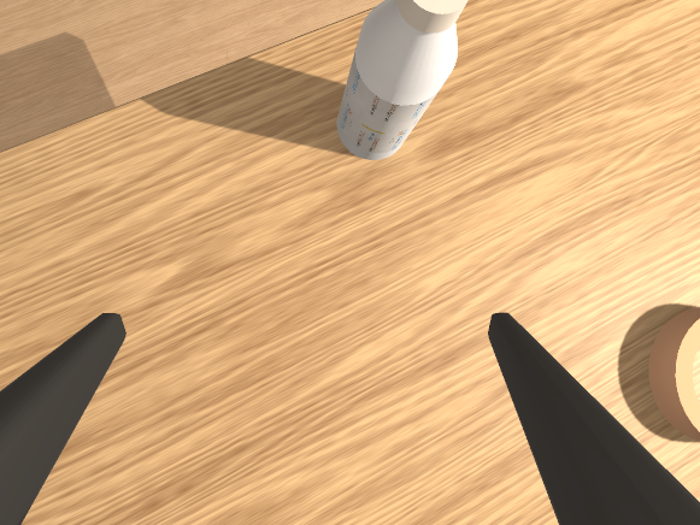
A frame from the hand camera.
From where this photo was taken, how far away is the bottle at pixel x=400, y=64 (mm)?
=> ~221 mm.
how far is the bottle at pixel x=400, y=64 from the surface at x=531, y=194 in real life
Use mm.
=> ~178 mm.
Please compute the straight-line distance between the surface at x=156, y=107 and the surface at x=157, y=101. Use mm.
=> ~5 mm.
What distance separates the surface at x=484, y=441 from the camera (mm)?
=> ~321 mm.
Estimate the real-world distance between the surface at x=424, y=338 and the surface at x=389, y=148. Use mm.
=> ~137 mm.
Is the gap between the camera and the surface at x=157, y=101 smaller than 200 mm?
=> No.
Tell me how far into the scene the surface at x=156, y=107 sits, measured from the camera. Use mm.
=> ~316 mm.
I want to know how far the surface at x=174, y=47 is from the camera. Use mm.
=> ~1247 mm.
